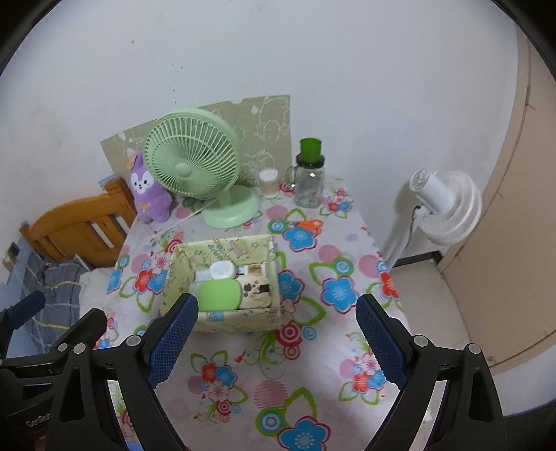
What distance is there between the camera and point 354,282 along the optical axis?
42.7 cm

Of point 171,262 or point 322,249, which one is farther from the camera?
point 322,249

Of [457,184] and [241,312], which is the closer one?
[241,312]

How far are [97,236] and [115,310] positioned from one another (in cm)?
55.0

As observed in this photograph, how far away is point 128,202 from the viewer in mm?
602

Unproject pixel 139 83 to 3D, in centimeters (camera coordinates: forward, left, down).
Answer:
(37.0, 36.5, -41.2)

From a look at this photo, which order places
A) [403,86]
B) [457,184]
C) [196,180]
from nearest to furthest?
[196,180] → [403,86] → [457,184]

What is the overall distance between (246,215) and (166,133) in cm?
30.6

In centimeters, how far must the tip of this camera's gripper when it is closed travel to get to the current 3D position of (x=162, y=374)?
8.2

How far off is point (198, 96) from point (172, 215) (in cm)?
36.7

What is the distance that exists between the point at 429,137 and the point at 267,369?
0.871 metres

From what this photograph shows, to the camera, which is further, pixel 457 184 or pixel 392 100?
pixel 457 184

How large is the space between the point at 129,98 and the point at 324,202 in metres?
0.653

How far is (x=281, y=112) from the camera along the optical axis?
514mm

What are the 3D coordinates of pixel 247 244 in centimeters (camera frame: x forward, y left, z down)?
(40.9, 5.6, 1.2)

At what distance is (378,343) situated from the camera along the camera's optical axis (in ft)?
0.274

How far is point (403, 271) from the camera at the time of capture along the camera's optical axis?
1237mm

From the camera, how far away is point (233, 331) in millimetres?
362

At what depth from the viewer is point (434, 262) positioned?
1.246 meters

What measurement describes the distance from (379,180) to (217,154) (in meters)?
0.610

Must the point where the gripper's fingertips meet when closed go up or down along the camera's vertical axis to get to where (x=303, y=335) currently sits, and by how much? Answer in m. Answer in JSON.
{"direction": "down", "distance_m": 0.144}

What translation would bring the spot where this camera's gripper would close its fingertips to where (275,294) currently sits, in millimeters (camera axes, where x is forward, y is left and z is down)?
(192, 4, 50)

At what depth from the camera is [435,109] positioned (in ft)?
1.598

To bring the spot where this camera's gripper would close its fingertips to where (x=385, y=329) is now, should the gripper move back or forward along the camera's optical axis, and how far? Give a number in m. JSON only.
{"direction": "back", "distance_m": 0.049}

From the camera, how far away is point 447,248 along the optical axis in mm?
1104

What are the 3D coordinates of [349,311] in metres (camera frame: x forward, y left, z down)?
(0.386, -0.143, 0.144)

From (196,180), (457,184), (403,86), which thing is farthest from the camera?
(457,184)
